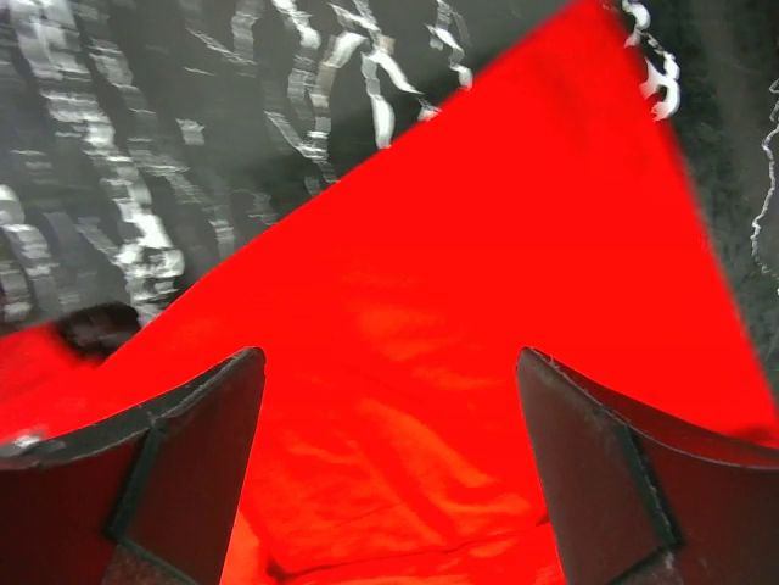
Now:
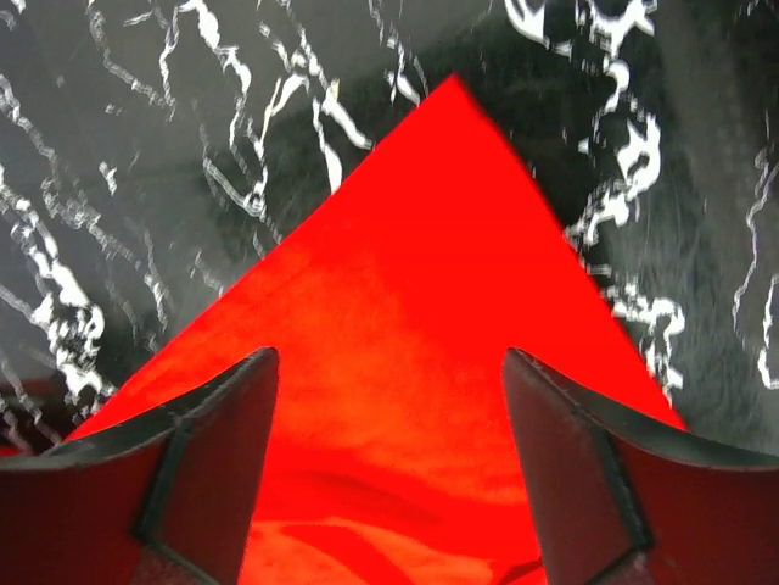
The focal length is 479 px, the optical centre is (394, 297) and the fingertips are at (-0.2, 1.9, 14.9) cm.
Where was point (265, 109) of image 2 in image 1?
[319, 62]
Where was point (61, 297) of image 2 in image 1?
[141, 241]
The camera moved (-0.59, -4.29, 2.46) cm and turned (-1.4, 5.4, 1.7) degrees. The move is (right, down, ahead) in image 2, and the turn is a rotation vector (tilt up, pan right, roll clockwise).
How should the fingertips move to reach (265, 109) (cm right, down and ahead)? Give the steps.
In image 1: (319, 62)
Lens distortion: small
Without the rotation = (319, 62) rotated by (1.4, -5.4, -1.7) degrees = (263, 45)
Shift in y = 45 − 109 = -64 px
Pixels from centre = 45 − 297 = -252 px
Depth = (focal length × move down − pixels from centre × move ahead) / shift = (479 × (-4.29) − (-252) × 2.46) / (-64) = (-2054.91 − (-619.92)) / (-64) = -1434.99 / (-64) = 22.4 cm
Right of the camera = (x − centre x) × depth / focal length = (265 − 394) × 22.4 / 479 = -6.0 cm
Down from the camera = (y − centre y) × depth / focal length = (109 − 297) × 22.4 / 479 = -8.8 cm
Offset = (right, down, depth) − fingertips = (-6.0, -8.8, 22.4) − (-0.2, 1.9, 14.9) = (-5.8, -10.7, 7.5) cm
Is that point where the fingertips would close? no
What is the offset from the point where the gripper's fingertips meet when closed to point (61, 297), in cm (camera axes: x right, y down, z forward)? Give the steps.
In image 1: (141, 241)
Lens distortion: small
Without the rotation = (141, 241) rotated by (1.4, -5.4, -1.7) degrees = (77, 234)
Shift in y = 234 − 297 = -63 px
Pixels from centre = 234 − 297 = -63 px
Depth = (focal length × move down − pixels from centre × move ahead) / shift = (479 × (-4.29) − (-63) × 2.46) / (-63) = (-2054.91 − (-154.98)) / (-63) = -1899.93 / (-63) = 30.2 cm
Right of the camera ≈ -21.3 cm
Down from the camera ≈ 0.0 cm
Offset = (right, down, depth) − fingertips = (-21.3, 0.0, 30.2) − (-0.2, 1.9, 14.9) = (-21.1, -1.9, 15.3) cm
Is that point where the fingertips would close? no
